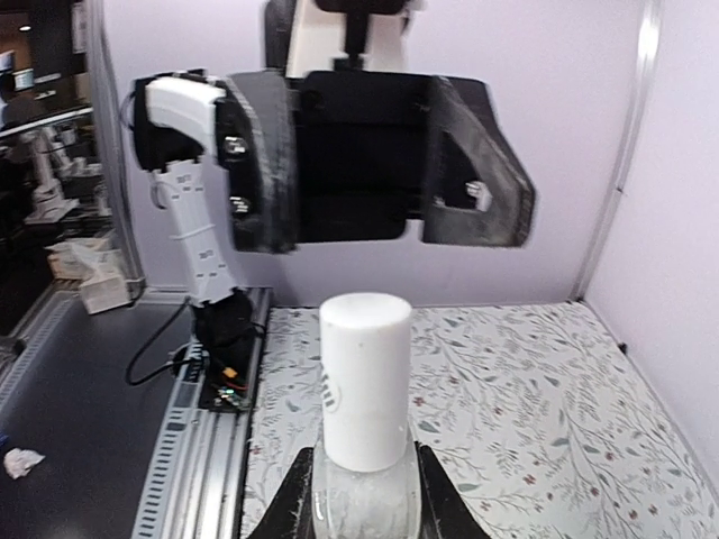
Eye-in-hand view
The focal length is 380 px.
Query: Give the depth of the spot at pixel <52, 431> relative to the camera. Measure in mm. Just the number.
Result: 419
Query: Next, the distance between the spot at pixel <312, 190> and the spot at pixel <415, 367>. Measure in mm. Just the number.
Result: 526
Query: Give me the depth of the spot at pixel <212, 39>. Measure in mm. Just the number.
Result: 515
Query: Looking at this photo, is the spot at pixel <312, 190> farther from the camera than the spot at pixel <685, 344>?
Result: nope
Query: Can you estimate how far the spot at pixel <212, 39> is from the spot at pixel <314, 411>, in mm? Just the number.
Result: 606
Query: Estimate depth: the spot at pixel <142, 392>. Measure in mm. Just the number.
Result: 523
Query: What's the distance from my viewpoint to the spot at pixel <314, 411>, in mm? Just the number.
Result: 533
